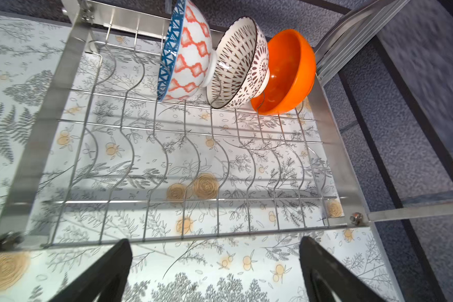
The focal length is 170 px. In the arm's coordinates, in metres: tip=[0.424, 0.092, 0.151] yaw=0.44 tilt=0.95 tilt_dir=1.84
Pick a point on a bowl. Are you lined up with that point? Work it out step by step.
Bowl: at (291, 61)
Going straight down, the gripper lands at: (188, 244)
Gap right in the image ≈ 0.124 m
Gap up in the image ≈ 0.225 m
Image right, in the arm's axes = (cos(yaw), sin(yaw)) = (cos(0.44), sin(0.44)) = (0.905, 0.426)
Image up, in the arm's axes = (-sin(yaw), cos(yaw)) = (-0.426, 0.905)
Move = gap right × image right + gap up × image up = 0.124 × (0.905, 0.426) + 0.225 × (-0.426, 0.905) = (0.016, 0.256) m
Target = tip + move = (0.424, 0.092) + (0.016, 0.256) = (0.440, 0.348) m
Distance to move = √(0.016² + 0.256²) = 0.256 m
Lined up (within 0.02 m)? 0.256 ≥ 0.02, so no
